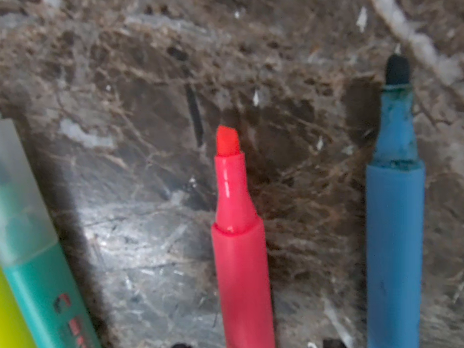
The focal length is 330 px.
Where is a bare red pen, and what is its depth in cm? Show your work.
Position in the image: (243, 287)
Opposite edges: (220, 300), (270, 296)
Apparent span = sqrt((270 - 220)^2 + (300 - 296)^2) = 50 px
Physical span ≈ 1.4 cm
Depth = focal length * physical span / apparent span = 330 * 1.4 / 50 = 9.2 cm
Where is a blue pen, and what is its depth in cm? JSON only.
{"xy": [395, 262], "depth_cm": 9.2}
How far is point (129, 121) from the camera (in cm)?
9.4
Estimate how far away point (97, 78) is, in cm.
9.1
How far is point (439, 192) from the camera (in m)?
0.100
